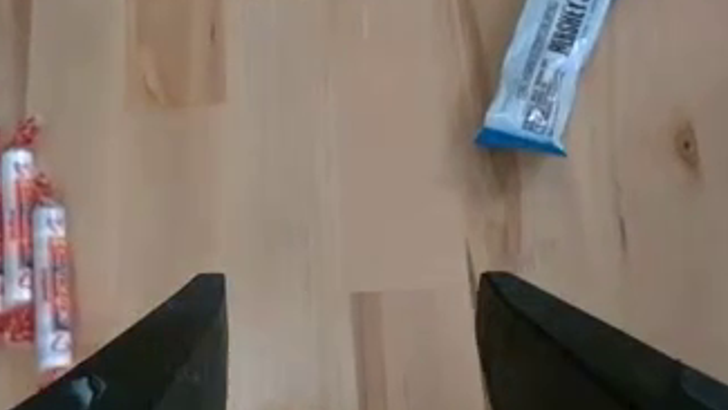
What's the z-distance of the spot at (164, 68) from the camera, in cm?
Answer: From the viewpoint of this photo, the spot at (164, 68) is 29.5 cm away.
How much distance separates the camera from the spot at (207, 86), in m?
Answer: Looking through the camera, the spot at (207, 86) is about 0.292 m away.
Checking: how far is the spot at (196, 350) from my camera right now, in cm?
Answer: The spot at (196, 350) has a depth from the camera of 7.8 cm.
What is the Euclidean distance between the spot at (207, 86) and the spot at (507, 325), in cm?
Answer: The real-world distance between the spot at (207, 86) and the spot at (507, 325) is approximately 22.0 cm.
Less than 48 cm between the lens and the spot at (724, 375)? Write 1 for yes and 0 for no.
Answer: 1
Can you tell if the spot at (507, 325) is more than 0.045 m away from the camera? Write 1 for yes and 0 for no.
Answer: 1
